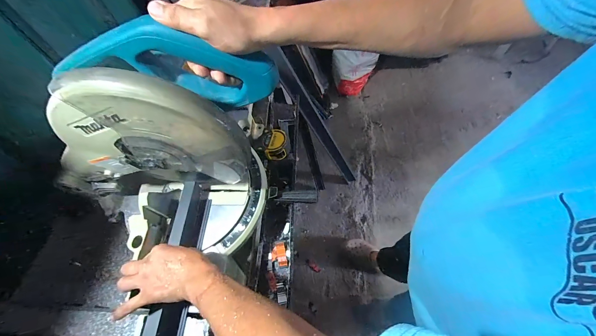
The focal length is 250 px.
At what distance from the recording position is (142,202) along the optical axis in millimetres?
430

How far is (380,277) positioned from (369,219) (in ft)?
0.99

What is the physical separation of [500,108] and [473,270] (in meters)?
1.85

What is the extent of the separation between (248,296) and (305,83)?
1.61 m

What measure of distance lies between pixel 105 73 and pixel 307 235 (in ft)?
4.00

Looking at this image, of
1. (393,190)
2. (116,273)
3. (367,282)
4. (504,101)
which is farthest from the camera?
(504,101)

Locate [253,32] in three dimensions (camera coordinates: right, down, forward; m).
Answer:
(-0.050, -0.153, 0.286)

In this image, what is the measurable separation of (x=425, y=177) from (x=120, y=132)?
5.185 ft

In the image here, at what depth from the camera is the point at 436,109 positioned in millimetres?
1754

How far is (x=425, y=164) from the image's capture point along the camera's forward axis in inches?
63.07

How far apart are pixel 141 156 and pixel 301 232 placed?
3.646 feet

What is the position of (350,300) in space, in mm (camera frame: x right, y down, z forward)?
(253, 638, 1217)

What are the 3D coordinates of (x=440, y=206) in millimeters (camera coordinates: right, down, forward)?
(209, 57, 371)

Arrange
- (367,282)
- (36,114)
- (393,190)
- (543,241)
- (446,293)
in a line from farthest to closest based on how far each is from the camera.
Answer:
(393,190)
(367,282)
(36,114)
(446,293)
(543,241)

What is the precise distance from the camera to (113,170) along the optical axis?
43.8 centimetres

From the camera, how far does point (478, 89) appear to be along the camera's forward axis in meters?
1.70

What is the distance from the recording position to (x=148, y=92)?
28.2cm

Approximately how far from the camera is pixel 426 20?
294mm

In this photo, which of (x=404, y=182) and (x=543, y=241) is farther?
(x=404, y=182)

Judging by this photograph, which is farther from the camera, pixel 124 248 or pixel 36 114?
pixel 36 114

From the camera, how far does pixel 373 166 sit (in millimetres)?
1563

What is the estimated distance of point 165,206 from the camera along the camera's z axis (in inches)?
18.85

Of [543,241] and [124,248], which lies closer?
[543,241]
